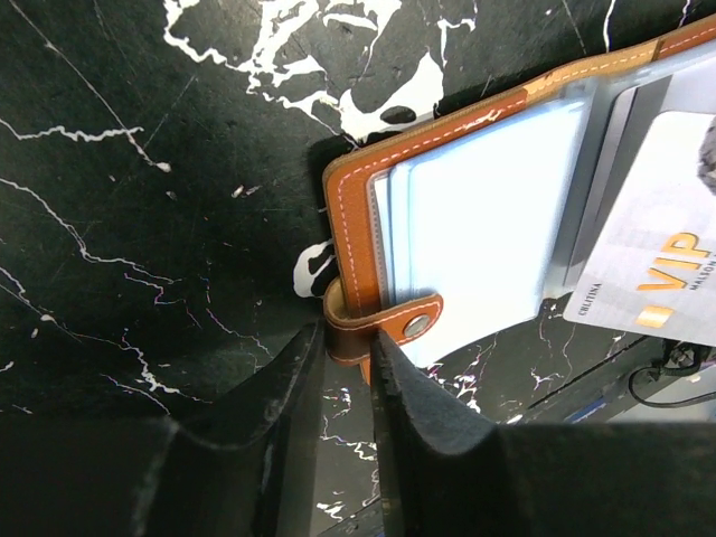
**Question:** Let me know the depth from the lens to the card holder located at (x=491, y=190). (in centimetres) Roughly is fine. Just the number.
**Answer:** 14

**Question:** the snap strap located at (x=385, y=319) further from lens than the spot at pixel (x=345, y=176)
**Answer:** yes

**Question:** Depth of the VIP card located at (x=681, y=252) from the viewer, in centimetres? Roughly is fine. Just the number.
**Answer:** 14

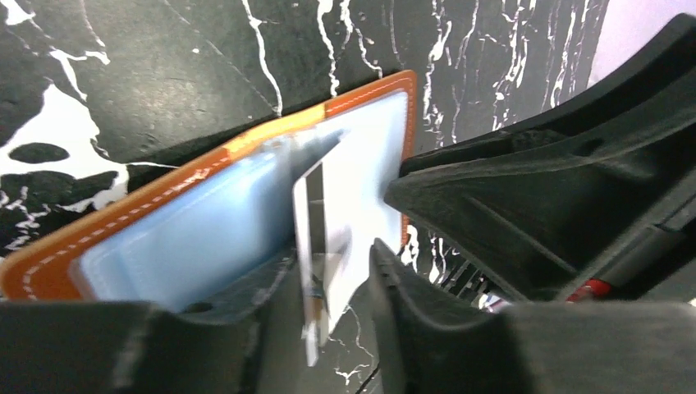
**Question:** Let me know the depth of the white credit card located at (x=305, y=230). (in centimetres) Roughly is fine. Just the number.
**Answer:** 12

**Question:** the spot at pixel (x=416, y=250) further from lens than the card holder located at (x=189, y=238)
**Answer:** yes

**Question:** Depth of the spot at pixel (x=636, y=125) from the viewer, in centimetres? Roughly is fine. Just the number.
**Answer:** 10

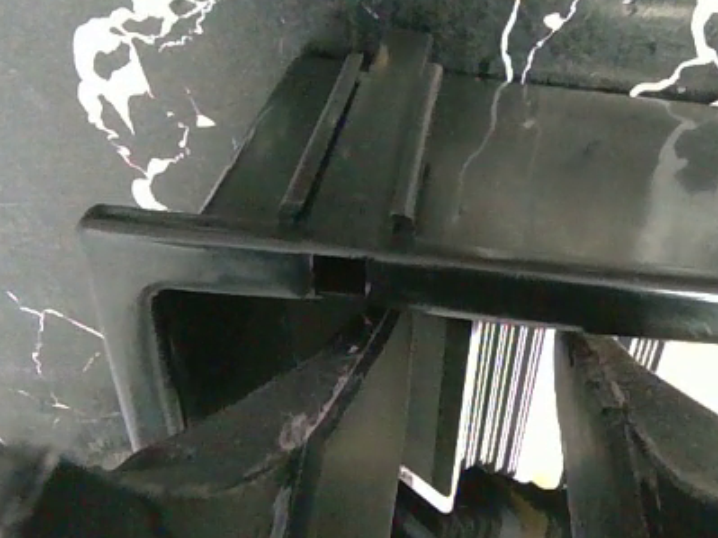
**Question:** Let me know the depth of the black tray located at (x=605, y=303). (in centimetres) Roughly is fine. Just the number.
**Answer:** 10

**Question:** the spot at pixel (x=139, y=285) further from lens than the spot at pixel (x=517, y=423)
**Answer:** no

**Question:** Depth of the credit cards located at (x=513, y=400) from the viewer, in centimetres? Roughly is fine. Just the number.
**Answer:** 18

